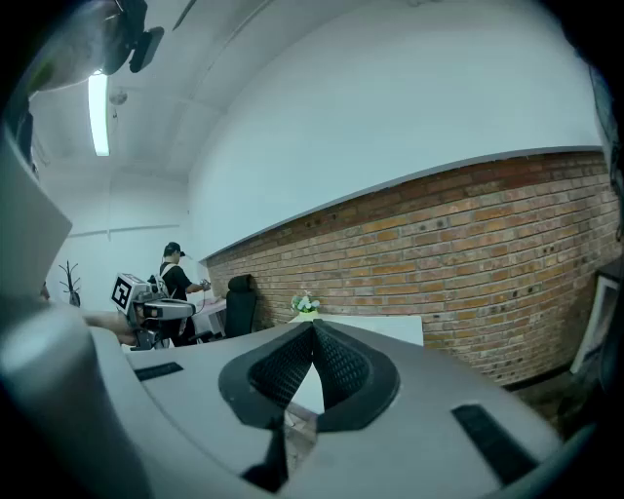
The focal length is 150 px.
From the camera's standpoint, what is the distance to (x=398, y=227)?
68.7 centimetres

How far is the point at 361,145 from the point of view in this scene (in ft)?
1.958

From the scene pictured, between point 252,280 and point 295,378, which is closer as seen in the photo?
point 295,378

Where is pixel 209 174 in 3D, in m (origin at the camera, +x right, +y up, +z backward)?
(-1.360, 0.998, -1.598)

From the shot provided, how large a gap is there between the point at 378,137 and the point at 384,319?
0.929 meters

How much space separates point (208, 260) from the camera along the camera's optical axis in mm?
2249

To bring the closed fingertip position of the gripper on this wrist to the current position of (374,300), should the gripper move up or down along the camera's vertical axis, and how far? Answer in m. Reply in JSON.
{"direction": "down", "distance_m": 0.237}

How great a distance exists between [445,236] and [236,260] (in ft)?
6.116

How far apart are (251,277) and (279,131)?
4.335 feet

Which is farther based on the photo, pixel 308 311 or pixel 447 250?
pixel 308 311

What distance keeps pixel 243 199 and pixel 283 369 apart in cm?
132.6

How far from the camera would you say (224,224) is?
1396 millimetres

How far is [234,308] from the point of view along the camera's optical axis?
137.1cm

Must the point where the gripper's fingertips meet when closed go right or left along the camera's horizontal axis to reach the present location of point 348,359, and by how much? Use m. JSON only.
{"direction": "right", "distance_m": 0.025}

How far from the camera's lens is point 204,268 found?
2322mm

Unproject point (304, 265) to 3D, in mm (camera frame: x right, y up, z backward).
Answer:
(-55, -109, -1054)

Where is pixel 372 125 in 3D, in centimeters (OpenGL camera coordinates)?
(28.6, 59.3, -54.8)

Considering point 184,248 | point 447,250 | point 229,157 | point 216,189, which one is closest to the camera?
point 447,250

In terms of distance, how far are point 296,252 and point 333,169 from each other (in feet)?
2.041

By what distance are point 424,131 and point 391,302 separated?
0.853 metres

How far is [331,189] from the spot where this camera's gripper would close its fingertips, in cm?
71.5

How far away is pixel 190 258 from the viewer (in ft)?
7.170

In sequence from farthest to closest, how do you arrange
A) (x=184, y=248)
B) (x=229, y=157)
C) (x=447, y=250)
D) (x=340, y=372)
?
1. (x=184, y=248)
2. (x=229, y=157)
3. (x=447, y=250)
4. (x=340, y=372)

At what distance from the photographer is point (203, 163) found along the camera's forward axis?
1740 millimetres

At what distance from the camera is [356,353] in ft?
0.200

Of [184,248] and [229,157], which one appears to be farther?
[184,248]

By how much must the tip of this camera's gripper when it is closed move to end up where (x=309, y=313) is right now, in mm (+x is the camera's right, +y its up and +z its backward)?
(-11, -348, -794)
